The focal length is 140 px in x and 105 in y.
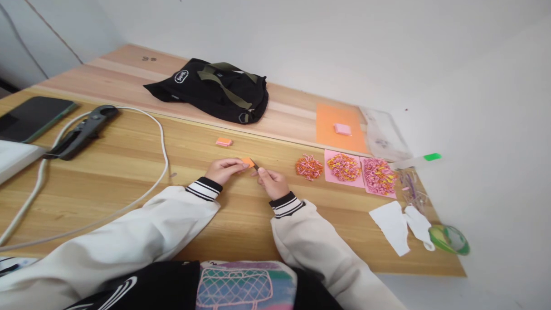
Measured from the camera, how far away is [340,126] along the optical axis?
0.542m

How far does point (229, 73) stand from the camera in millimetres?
502

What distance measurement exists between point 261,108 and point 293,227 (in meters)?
0.449

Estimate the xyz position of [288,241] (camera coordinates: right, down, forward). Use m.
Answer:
(0.025, 0.222, 0.279)

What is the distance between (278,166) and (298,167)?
0.195 ft

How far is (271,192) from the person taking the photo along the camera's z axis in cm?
29.5

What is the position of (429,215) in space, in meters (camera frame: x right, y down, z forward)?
(0.463, 0.243, 0.426)

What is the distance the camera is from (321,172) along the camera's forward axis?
41.7 cm

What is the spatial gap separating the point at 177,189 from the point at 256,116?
0.339 m

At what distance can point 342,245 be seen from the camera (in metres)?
0.274

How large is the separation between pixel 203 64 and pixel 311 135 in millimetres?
469

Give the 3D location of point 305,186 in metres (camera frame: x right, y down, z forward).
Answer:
(0.082, 0.111, 0.386)

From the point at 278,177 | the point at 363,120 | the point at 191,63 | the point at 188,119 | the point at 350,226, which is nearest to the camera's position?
the point at 278,177

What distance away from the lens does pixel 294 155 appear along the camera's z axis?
1.421 feet

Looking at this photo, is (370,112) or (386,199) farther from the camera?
(370,112)

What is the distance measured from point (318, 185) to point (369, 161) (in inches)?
8.83

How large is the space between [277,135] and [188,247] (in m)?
0.395

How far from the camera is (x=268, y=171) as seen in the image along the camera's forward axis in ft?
1.052

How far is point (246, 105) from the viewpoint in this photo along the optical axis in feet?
1.544

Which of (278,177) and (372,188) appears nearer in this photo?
(278,177)

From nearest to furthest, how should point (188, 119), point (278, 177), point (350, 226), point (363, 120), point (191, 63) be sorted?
point (278, 177)
point (350, 226)
point (188, 119)
point (191, 63)
point (363, 120)

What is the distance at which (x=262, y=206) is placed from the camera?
33.2cm

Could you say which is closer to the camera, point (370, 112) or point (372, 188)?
point (372, 188)
